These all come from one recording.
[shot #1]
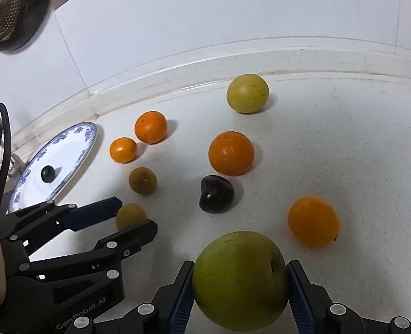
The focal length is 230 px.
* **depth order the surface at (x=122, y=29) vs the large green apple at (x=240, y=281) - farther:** the surface at (x=122, y=29)
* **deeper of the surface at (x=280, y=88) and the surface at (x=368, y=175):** the surface at (x=280, y=88)
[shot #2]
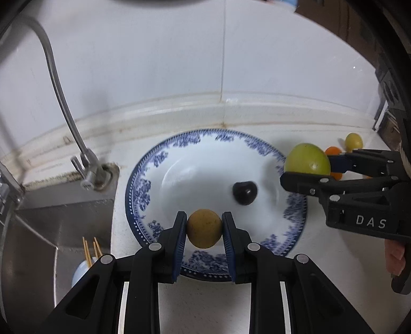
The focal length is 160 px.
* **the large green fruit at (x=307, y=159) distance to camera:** 0.12 m
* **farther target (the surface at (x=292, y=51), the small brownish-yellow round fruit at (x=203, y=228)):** the surface at (x=292, y=51)
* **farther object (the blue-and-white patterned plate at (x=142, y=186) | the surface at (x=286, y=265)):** the blue-and-white patterned plate at (x=142, y=186)
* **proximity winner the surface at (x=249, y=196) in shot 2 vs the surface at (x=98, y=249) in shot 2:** the surface at (x=249, y=196) in shot 2
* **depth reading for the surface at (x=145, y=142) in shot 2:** 0.26 m
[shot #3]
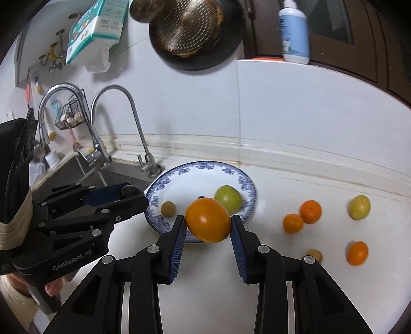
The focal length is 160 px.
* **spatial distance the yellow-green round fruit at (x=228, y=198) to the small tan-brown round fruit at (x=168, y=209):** 0.11 m
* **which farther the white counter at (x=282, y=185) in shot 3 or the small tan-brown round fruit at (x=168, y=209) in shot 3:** the white counter
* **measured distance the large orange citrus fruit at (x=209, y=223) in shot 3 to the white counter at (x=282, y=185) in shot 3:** 0.26 m
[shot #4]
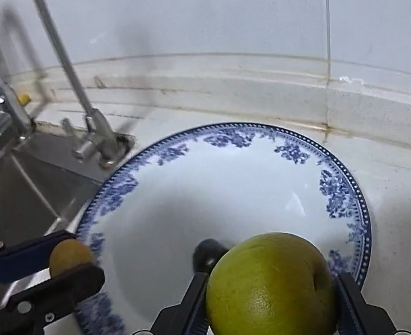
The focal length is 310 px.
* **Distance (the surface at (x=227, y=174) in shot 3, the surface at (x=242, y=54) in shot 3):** 0.28 m
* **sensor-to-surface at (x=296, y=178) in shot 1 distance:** 0.19 m
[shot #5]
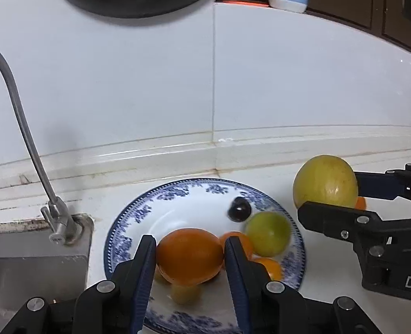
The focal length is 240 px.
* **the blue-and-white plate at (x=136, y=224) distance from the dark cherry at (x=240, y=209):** 0.12 m
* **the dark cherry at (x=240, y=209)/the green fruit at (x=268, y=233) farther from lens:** the dark cherry
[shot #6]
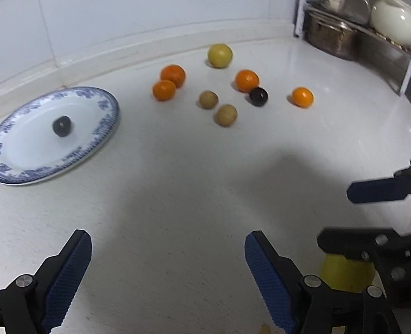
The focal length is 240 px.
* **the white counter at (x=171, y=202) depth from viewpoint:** 0.22 m
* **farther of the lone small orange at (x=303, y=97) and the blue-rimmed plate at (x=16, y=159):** the lone small orange
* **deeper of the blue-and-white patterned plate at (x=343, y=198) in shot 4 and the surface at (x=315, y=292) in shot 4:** the blue-and-white patterned plate at (x=343, y=198) in shot 4
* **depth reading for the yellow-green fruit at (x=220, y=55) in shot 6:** 0.41 m
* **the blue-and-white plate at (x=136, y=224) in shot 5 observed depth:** 0.27 m
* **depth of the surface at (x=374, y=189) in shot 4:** 0.20 m
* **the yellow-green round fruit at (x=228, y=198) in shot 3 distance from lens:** 0.24 m
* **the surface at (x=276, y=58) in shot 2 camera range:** 0.23 m
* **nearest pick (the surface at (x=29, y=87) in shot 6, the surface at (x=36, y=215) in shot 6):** the surface at (x=36, y=215) in shot 6
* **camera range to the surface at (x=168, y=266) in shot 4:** 0.20 m
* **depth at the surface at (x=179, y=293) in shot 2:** 0.11 m
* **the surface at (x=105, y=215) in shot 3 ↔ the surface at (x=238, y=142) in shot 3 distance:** 0.33 m
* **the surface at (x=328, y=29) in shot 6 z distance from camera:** 0.55 m
